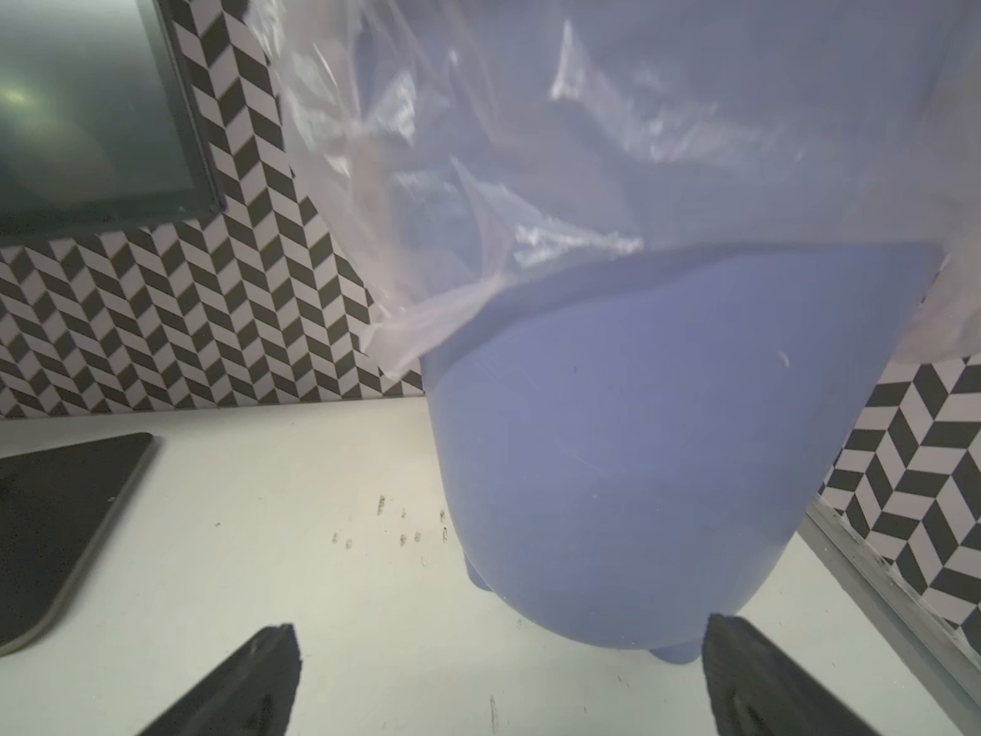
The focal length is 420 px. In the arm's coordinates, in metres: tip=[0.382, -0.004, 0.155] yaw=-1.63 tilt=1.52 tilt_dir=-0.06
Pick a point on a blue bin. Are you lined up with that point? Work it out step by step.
Blue bin: at (646, 395)
Going straight down, the gripper lands: below the image
Offset right in the image ≈ 0.045 m
Offset up in the image ≈ 0.044 m
Image right, in the arm's axes = (cos(yaw), sin(yaw)) = (cos(-1.63), sin(-1.63)) = (-0.059, -0.998)
Image up, in the arm's axes = (-sin(yaw), cos(yaw)) = (0.998, -0.059)
Move = offset right × image right + offset up × image up = 0.045 × (-0.059, -0.998) + 0.044 × (0.998, -0.059) = (0.041, -0.048) m
Goal = tip + move = (0.382, -0.004) + (0.041, -0.048) = (0.423, -0.052) m
Length of the move = √(0.041² + (-0.048)²) = 0.063 m
Lined up (within 0.02 m)? 0.063 ≥ 0.02, so no
